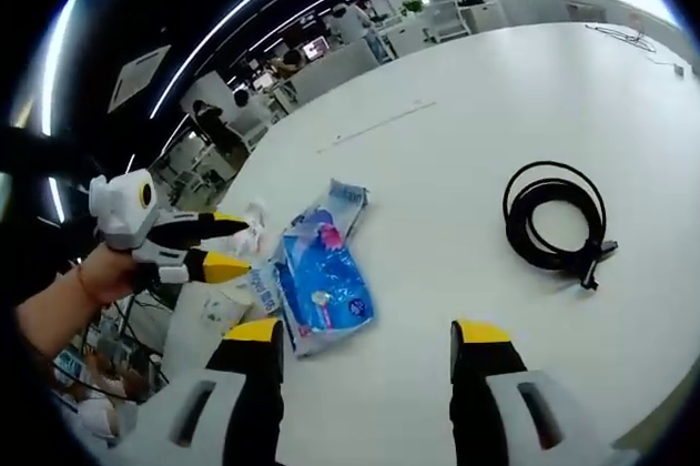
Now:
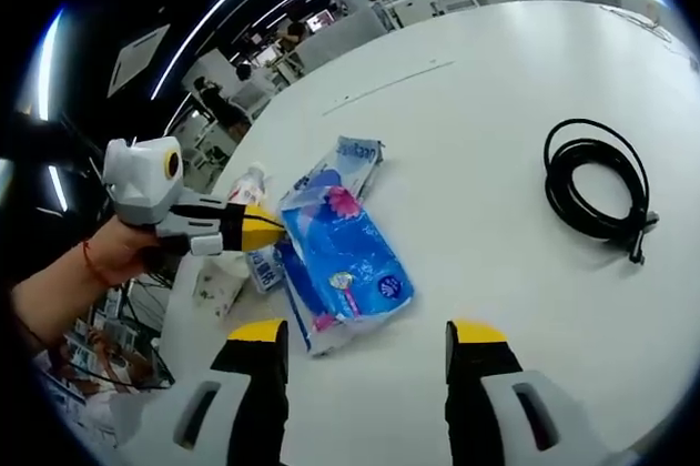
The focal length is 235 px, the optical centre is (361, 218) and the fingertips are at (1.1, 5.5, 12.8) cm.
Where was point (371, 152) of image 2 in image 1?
[357, 197]
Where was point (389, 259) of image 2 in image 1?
[360, 285]
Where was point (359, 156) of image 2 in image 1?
[348, 200]
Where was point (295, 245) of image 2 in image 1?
[289, 266]
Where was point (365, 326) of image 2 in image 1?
[335, 337]
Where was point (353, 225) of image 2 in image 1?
[337, 256]
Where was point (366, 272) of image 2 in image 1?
[341, 293]
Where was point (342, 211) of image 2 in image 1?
[329, 244]
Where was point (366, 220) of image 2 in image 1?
[346, 252]
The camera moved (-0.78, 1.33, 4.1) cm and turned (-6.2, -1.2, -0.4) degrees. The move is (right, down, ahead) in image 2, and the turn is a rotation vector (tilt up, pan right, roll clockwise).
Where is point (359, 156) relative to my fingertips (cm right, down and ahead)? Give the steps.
In image 1: (348, 200)
Lens distortion: small
Corrected for the turn = (348, 200) rotated by (6.2, 1.2, 0.4) degrees = (353, 174)
Shift in y = 174 - 156 = 18 px
Pixels from centre = 174 - 218 = -44 px
Depth = (focal length * move down - pixels from centre * move ahead) / shift = (235 * 1.33 - (-44) * 4.1) / 18 = (312.55 - (-180.4)) / 18 = 492.95 / 18 = 27.4 cm
Right of the camera ≈ -0.2 cm
Down from the camera ≈ -7.4 cm
Offset = (right, down, depth) - fingertips = (-0.2, -7.4, 27.4) - (1.1, 5.5, 12.8) = (-1.3, -12.9, 14.6) cm
Between the fingers? no
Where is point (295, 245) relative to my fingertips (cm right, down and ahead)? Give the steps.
In image 1: (289, 266)
Lens distortion: small
Corrected for the turn = (289, 266) rotated by (6.2, 1.2, 0.4) degrees = (295, 239)
Shift in y = 239 - 245 = -6 px, too small to triangulate
Estimated depth ≈ 20.0 cm
Right of the camera ≈ -5.8 cm
Down from the camera ≈ 2.4 cm
Offset = (right, down, depth) - fingertips = (-5.8, 2.4, 20.0) - (1.1, 5.5, 12.8) = (-6.9, -3.1, 7.2) cm
Between the fingers? no
